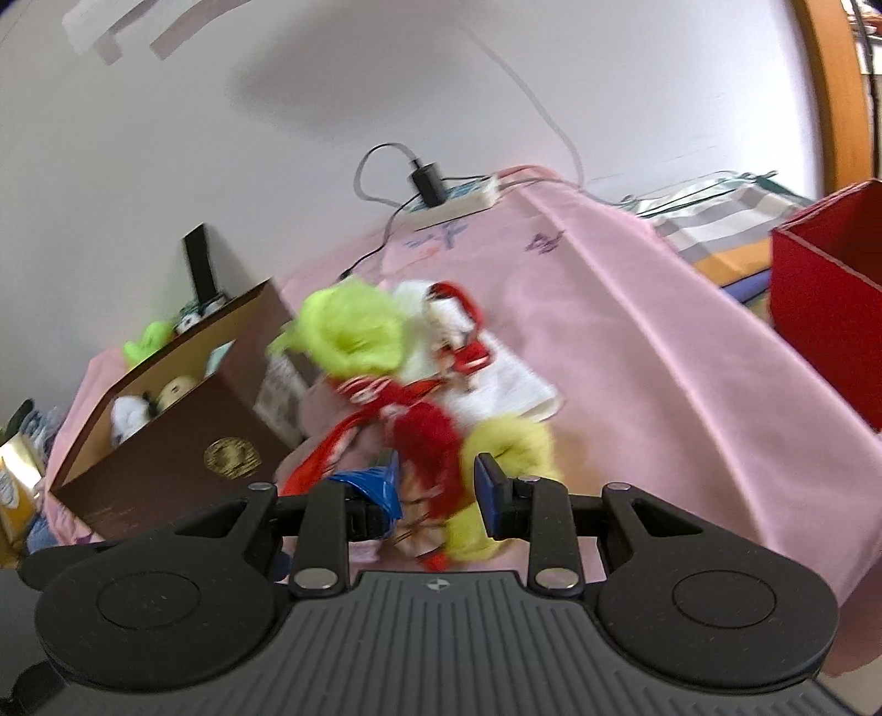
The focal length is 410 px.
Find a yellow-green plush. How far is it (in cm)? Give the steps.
Location: (350, 326)
Opposite edges: (300, 310), (406, 351)
Apparent size = sqrt((406 - 300)^2 + (351 - 310)^2) = 114 px
Real size: about 7.7 cm
Distance from the camera = focal length * real size / apparent size = 410 * 7.7 / 114 = 27.7 cm
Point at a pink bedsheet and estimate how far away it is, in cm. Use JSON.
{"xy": [690, 403], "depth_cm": 20.3}
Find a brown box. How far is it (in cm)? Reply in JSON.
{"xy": [225, 438], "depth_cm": 27.4}
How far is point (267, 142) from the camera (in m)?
0.633
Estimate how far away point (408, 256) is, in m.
0.586
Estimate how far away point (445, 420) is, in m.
0.217
